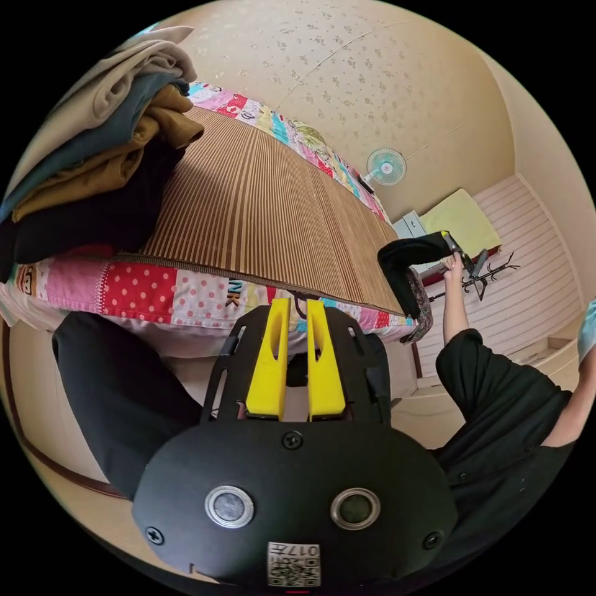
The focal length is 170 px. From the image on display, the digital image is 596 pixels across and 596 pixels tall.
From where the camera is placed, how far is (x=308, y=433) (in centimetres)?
4.8

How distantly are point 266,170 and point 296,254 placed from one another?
32.4cm

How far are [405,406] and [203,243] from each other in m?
1.922

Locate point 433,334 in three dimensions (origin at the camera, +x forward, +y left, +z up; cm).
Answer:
(213.9, -196.4, -44.0)

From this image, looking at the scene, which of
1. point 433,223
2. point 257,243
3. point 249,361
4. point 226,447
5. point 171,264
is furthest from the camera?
point 433,223

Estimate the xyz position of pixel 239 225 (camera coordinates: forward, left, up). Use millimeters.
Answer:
(311, 120, 156)

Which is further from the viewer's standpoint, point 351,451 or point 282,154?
point 282,154

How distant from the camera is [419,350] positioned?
2.263 metres

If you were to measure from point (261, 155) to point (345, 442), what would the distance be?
2.314ft

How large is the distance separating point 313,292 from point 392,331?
0.498 m

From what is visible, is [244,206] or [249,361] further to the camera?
[244,206]

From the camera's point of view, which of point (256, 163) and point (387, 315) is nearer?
point (256, 163)

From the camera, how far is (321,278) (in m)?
0.415

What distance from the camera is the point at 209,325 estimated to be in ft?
0.822

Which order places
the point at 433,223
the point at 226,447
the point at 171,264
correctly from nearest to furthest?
the point at 226,447
the point at 171,264
the point at 433,223

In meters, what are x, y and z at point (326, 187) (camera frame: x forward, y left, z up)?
(0.714, -0.120, 0.555)

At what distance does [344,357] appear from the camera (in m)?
0.081

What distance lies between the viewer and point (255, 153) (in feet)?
1.438

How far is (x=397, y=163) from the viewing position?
1.099m

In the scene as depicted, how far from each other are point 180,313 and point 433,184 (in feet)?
8.941

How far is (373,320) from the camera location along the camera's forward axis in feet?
1.782

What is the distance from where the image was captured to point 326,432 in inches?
1.89

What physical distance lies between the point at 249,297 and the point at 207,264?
0.282 ft
